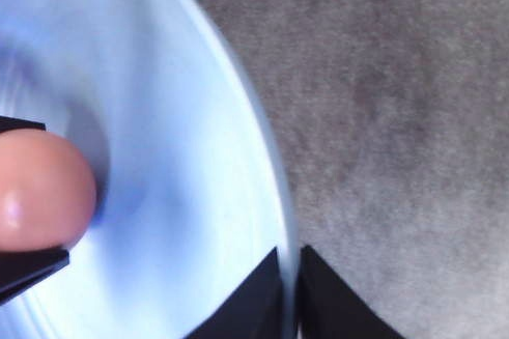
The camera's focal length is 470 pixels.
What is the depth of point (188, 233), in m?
0.158
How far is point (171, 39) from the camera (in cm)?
14.1
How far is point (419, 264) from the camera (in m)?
0.183
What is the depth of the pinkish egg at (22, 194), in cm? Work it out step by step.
Physical size ≈ 4.2 cm
Edges: (11, 130), (32, 250)
Size in the image = √((32 − 11)² + (250 − 130)²) = 122 px
Depth = focal length × physical size ÷ size in the image = 470 × 4.2 ÷ 122 = 16.2 cm
